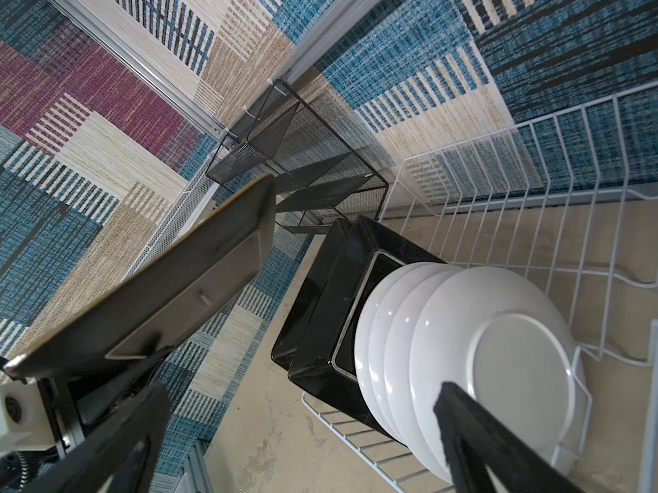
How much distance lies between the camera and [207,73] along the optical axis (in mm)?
591

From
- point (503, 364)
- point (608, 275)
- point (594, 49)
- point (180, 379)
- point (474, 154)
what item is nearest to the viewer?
point (503, 364)

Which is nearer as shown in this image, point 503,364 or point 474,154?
point 503,364

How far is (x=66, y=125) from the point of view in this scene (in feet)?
1.925

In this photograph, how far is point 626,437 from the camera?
28.5 cm

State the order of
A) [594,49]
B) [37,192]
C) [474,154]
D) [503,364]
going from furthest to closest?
1. [37,192]
2. [474,154]
3. [594,49]
4. [503,364]

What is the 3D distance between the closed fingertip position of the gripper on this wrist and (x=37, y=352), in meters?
0.163

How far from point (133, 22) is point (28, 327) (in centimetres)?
66.5

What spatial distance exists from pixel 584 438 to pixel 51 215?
956mm

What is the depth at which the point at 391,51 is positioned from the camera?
1.298 ft

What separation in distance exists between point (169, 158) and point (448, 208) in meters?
0.704

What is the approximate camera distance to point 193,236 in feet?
0.597

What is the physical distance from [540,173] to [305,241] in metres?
0.671

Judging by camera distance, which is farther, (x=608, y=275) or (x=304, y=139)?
(x=304, y=139)

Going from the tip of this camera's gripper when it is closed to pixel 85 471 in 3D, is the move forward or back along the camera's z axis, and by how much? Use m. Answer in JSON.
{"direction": "back", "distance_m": 0.037}

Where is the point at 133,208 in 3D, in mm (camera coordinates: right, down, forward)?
(-509, -93, 672)

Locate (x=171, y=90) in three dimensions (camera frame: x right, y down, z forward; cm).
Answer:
(-41.9, -38.9, 69.6)

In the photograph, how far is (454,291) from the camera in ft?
0.928

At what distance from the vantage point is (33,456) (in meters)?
0.221

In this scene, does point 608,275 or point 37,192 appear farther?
point 37,192

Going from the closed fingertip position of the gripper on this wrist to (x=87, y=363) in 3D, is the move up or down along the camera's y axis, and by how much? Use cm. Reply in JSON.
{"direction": "down", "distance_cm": 3.0}

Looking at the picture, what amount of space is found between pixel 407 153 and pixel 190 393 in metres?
0.814

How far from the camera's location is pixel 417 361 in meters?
0.261

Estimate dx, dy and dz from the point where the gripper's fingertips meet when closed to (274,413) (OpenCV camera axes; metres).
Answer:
(-0.115, 0.300, 0.523)

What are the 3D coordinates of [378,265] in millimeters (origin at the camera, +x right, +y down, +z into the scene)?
(58, 21, 348)

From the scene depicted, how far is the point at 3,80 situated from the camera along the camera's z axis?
0.521 m

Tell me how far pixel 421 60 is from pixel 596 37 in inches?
6.73
